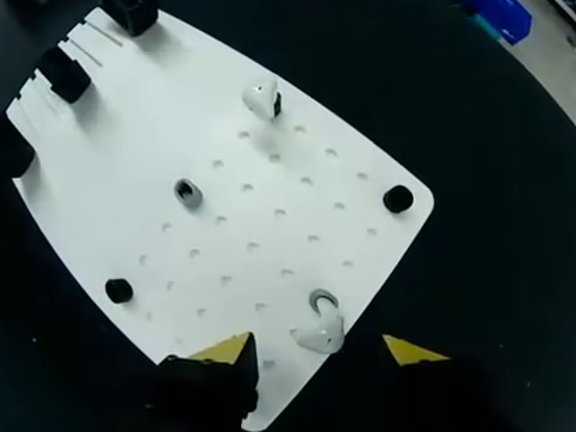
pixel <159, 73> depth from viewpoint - 15cm
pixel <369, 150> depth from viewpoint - 15cm
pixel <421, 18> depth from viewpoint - 18cm
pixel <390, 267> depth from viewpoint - 14cm
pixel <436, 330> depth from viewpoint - 14cm
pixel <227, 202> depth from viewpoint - 14cm
